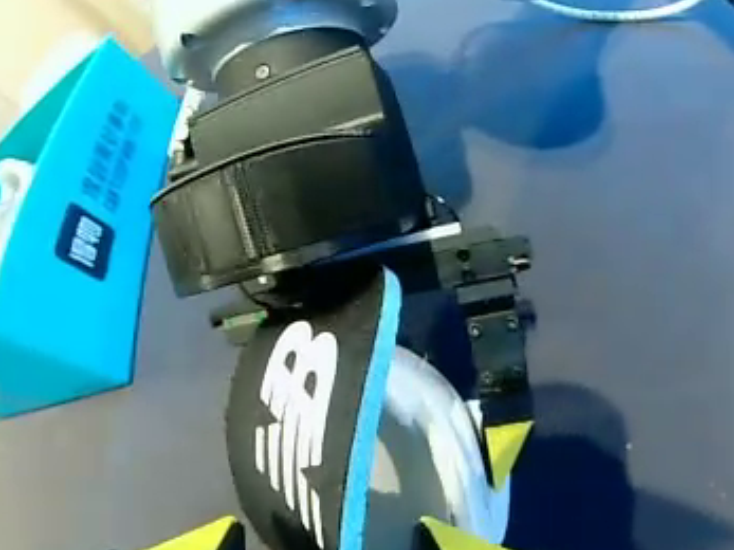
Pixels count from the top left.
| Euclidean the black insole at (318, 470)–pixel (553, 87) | 319 mm |
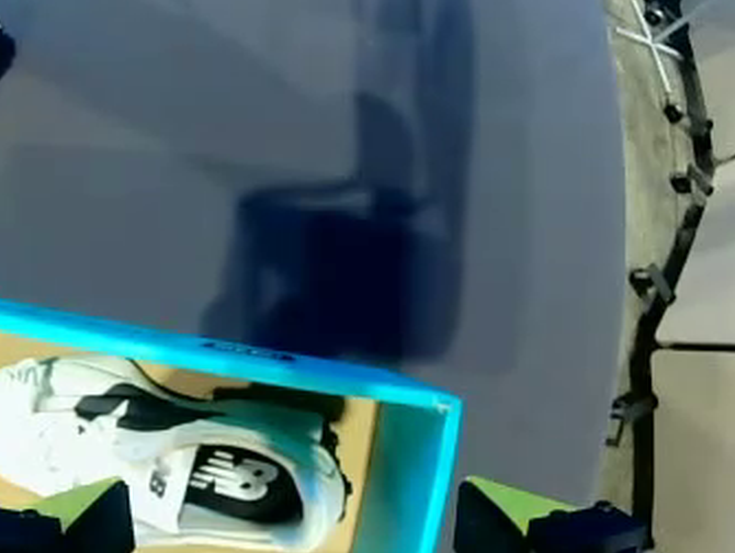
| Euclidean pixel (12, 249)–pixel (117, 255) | 104 mm |
